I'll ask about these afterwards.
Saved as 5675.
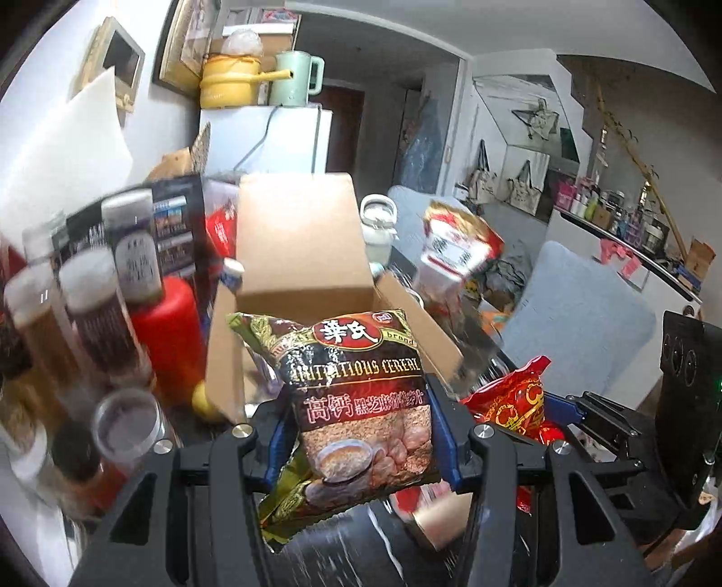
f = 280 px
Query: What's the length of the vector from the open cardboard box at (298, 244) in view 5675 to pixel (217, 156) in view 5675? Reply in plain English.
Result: As the crow flies, the open cardboard box at (298, 244) in view 5675 to pixel (217, 156) in view 5675 is 71.3 cm.
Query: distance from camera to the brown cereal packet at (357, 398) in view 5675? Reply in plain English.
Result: Measured from the camera, the brown cereal packet at (357, 398) in view 5675 is 8.3 cm away.
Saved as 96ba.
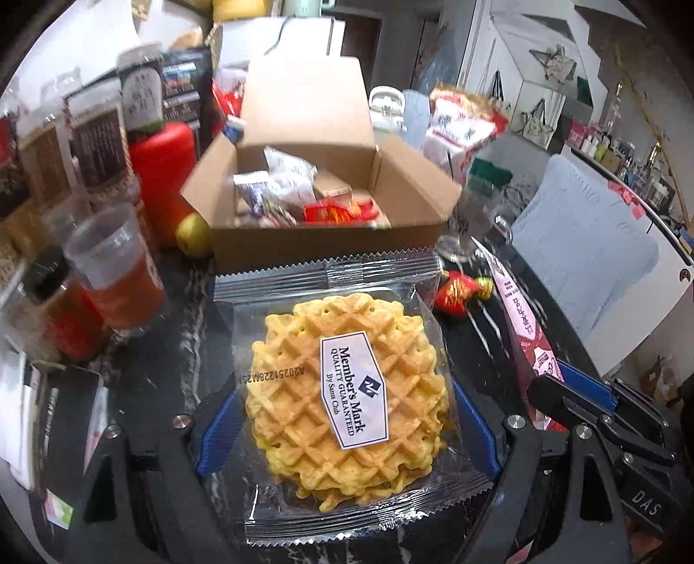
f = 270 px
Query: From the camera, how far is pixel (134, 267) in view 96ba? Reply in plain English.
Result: Seen from the camera, pixel (134, 267) in view 96ba lies at a depth of 17.8 cm.
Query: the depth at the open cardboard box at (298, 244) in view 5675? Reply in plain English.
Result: From the lens, the open cardboard box at (298, 244) in view 5675 is about 45.3 cm away.
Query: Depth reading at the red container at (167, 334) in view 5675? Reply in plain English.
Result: Looking through the camera, the red container at (167, 334) in view 5675 is about 24.8 cm away.
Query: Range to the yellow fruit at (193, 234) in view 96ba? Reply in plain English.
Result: Measured from the camera, the yellow fruit at (193, 234) in view 96ba is 26.1 cm away.
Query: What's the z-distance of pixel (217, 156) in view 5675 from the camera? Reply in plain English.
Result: Pixel (217, 156) in view 5675 appears at a camera distance of 81.8 cm.
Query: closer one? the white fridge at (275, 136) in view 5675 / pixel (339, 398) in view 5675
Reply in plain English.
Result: Between the white fridge at (275, 136) in view 5675 and pixel (339, 398) in view 5675, the lens is nearest to pixel (339, 398) in view 5675.
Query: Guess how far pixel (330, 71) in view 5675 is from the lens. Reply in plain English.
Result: The depth of pixel (330, 71) in view 5675 is 249.8 cm.
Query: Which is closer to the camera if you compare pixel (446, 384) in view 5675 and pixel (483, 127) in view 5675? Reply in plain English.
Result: Measured from the camera, the closer of pixel (446, 384) in view 5675 and pixel (483, 127) in view 5675 is pixel (446, 384) in view 5675.
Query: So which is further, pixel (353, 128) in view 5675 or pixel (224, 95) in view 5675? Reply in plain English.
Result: When pixel (353, 128) in view 5675 and pixel (224, 95) in view 5675 are compared by camera distance, the farther is pixel (353, 128) in view 5675.
